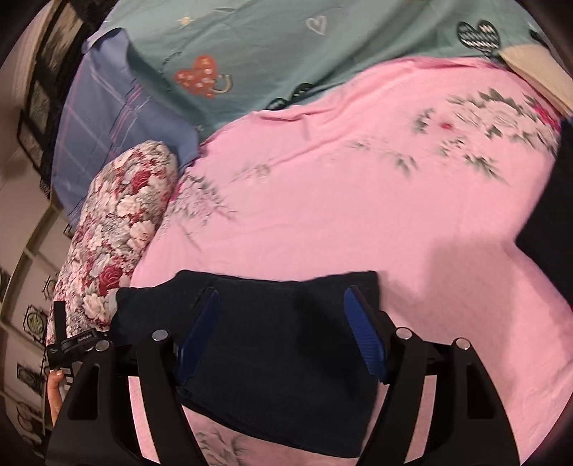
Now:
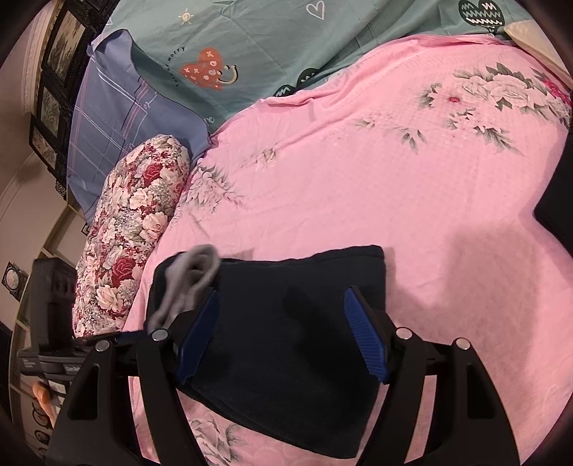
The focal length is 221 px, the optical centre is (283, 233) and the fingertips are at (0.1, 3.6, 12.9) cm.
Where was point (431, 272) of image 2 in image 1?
[420, 293]
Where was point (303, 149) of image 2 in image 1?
[297, 168]
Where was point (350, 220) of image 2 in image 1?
[346, 244]
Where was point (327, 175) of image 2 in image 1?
[322, 197]
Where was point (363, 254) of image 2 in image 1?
[361, 279]
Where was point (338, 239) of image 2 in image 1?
[335, 262]
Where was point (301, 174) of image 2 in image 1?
[296, 194]
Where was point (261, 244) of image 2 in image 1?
[257, 263]
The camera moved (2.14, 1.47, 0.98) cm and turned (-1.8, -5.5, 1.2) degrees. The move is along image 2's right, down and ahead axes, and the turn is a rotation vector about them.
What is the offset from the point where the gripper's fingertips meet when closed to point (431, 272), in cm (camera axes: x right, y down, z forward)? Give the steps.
Match in image 1: (420, 293)
Lens distortion: too large to triangulate
Estimated depth ≈ 13.2 cm
Right of the camera ≈ 10.7 cm
Down from the camera ≈ 2.9 cm
Offset = (right, down, depth) - fingertips = (10.7, 2.9, 13.2) - (0.1, 3.6, 12.9) = (10.6, -0.7, 0.3) cm
Would closing now pinch that exact spot? no
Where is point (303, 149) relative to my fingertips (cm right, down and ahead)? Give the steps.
Match in image 1: (297, 168)
Lens distortion: small
Corrected for the turn = (297, 168) rotated by (1.8, 5.5, -1.2) degrees = (317, 159)
Parallax in x = 317 - 303 = 14 px
Pixels from centre = 317 - 283 = 34 px
Depth = (focal length · move right - pixels from centre · move ahead) / parallax = (221 · 2.14 - 34 · 0.98) / 14 = (472.94 - 33.32) / 14 = 439.62 / 14 = 31.4 cm
Right of the camera ≈ 3.0 cm
Down from the camera ≈ -12.6 cm
Offset = (right, down, depth) - fingertips = (3.0, -12.6, 31.4) - (0.1, 3.6, 12.9) = (2.9, -16.2, 18.5) cm
Would closing now pinch that exact spot? no
